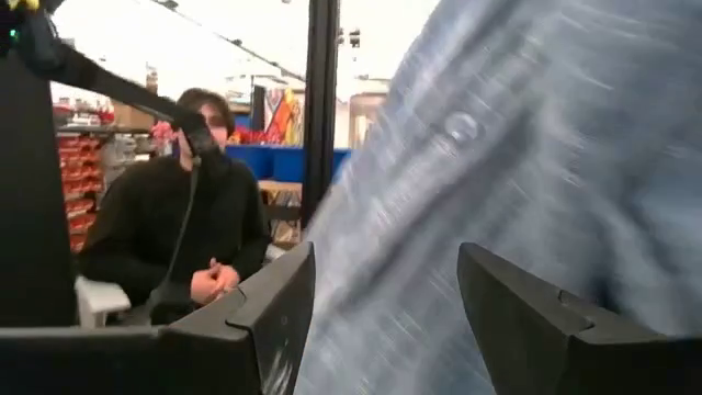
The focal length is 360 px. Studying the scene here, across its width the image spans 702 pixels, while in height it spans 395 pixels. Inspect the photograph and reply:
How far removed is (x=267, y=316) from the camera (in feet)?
0.210

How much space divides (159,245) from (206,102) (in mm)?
459

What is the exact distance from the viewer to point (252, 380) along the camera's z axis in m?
0.058

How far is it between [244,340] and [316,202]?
437mm

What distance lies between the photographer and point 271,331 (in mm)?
66

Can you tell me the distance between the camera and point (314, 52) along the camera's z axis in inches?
18.25

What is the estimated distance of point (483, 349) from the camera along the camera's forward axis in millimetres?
89

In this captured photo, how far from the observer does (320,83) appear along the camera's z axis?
0.464 metres

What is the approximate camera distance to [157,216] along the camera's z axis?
1.050 metres

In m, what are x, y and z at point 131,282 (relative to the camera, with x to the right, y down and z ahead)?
(-0.615, 0.230, 0.973)

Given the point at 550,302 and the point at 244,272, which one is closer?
the point at 550,302

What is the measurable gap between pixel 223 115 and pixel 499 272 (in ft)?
3.843

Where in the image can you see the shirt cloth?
(495, 165)

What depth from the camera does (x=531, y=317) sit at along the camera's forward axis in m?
0.068

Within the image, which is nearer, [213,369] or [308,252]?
[213,369]

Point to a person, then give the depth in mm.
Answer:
[165,237], 1056 mm

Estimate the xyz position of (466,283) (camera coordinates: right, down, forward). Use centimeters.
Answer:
(3.2, 2.3, 9.8)

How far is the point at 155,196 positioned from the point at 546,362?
1.170 meters
